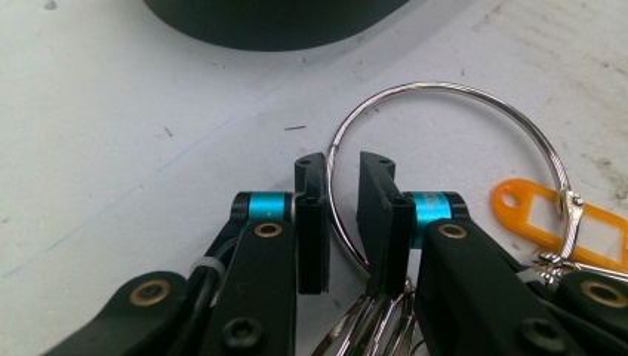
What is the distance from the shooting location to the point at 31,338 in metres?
0.093

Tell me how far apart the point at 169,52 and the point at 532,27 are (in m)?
0.174

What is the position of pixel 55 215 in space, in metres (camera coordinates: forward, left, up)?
(0.110, 0.089, -0.013)

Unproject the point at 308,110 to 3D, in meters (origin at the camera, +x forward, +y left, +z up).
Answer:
(0.131, 0.002, 0.027)

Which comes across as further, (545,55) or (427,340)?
(545,55)

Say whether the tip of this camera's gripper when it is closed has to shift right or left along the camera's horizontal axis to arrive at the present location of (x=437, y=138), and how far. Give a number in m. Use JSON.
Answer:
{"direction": "right", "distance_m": 0.039}

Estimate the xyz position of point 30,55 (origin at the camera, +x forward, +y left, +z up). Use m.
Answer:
(0.142, 0.126, 0.054)

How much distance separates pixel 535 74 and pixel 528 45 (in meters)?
0.019

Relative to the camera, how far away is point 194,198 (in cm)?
11.4

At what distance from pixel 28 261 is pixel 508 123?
18.1 cm

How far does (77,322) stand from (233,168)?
0.066 meters

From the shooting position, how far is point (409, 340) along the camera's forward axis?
8.4 cm

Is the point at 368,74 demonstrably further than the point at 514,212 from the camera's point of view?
Yes

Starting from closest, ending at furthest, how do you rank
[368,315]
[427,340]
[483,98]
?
[427,340] → [368,315] → [483,98]

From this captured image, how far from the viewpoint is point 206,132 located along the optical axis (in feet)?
0.412

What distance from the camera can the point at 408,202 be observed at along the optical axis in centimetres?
7.4

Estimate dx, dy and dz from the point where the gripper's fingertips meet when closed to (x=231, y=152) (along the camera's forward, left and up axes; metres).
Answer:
(0.008, 0.041, 0.017)

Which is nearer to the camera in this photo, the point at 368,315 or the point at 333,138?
the point at 368,315

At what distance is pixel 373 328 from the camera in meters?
0.087

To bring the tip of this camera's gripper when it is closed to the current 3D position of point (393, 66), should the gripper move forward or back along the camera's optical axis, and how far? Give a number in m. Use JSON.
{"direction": "forward", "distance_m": 0.030}

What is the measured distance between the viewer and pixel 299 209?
0.076m

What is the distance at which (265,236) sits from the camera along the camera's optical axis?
6.8 centimetres

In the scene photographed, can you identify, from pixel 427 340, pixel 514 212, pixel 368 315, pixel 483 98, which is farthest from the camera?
pixel 483 98

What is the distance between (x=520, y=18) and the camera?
16.0 centimetres

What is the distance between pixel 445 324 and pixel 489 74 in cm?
12.0

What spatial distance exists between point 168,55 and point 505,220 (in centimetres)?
15.3

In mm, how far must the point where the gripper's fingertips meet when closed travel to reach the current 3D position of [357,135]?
28
